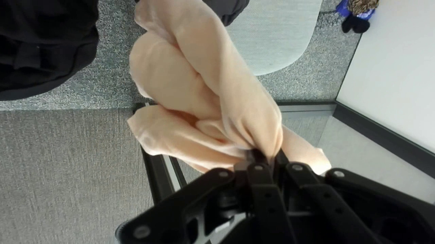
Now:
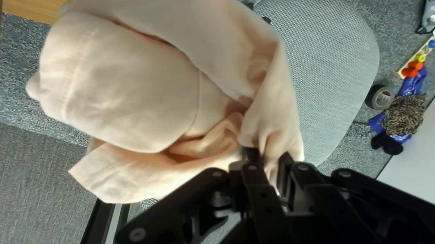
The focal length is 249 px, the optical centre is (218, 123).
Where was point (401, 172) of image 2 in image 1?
[371, 45]
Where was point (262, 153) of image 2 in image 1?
moved
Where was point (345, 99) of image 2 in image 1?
out of view
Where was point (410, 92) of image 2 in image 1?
out of view
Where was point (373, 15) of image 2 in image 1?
out of view
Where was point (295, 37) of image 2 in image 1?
out of view
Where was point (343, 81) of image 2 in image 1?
out of view
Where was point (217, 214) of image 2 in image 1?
on the gripper
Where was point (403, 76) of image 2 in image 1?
out of view
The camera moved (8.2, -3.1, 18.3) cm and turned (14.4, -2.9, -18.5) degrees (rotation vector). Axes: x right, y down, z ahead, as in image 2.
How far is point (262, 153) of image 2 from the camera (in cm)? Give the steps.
In image 1: it moved, so can't triangulate
Depth by eye ≈ 15.0 cm
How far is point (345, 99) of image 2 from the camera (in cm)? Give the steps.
In image 1: out of view, so can't triangulate
Depth by eye ≈ 67.1 cm
